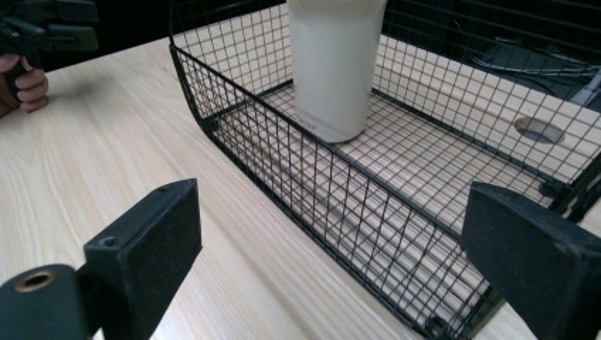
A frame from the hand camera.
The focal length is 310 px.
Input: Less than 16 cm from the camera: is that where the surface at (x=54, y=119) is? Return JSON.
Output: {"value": false}
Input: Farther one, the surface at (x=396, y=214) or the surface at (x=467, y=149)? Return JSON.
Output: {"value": "surface at (x=467, y=149)"}
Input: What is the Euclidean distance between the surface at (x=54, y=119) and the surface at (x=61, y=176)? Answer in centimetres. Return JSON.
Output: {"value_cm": 11.7}
